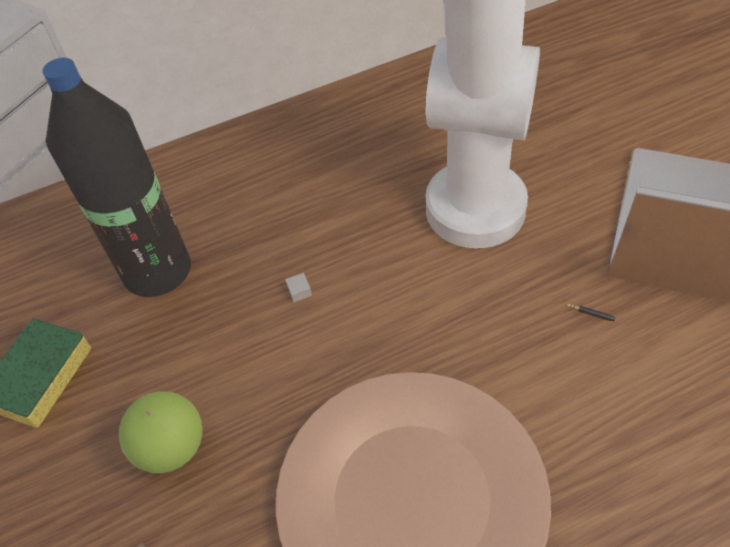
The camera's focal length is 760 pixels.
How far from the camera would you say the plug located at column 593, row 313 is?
Roughly 86 centimetres.
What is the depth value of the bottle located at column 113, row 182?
Roughly 77 centimetres.
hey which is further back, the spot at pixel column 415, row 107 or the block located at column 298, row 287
The spot at pixel column 415, row 107.
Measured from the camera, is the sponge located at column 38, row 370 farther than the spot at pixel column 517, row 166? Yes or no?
No.
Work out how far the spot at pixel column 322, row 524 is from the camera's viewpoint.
Roughly 73 centimetres.
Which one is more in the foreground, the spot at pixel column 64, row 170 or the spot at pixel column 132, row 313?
The spot at pixel column 64, row 170.
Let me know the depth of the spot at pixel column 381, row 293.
Roughly 91 centimetres.
